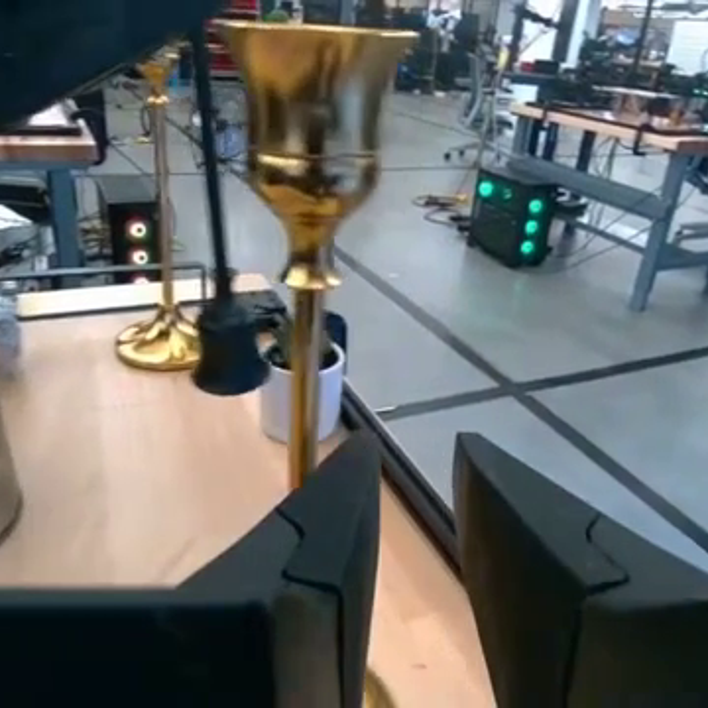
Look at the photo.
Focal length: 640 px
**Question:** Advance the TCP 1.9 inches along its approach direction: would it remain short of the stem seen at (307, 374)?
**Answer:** No

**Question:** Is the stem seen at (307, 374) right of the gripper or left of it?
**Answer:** Left

